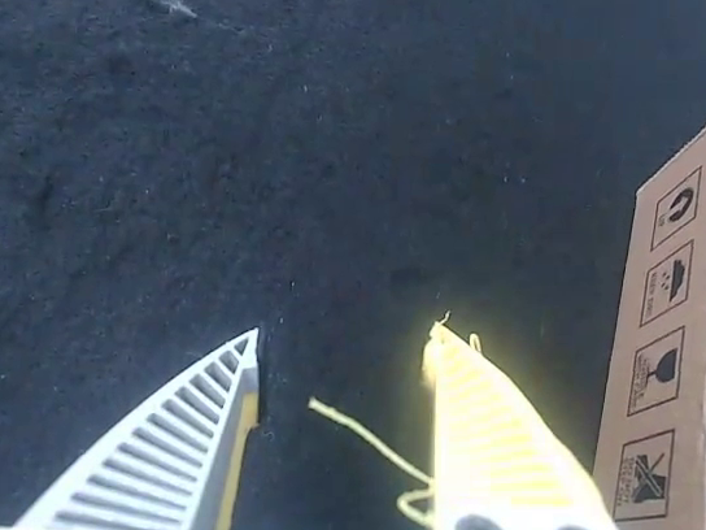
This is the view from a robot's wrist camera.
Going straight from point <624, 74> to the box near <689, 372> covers 6.5 in.
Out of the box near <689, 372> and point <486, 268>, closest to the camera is the box near <689, 372>.
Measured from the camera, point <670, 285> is 7.6 in away.
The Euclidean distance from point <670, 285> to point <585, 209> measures 2.1 in.
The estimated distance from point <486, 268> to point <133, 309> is 4.8 in.
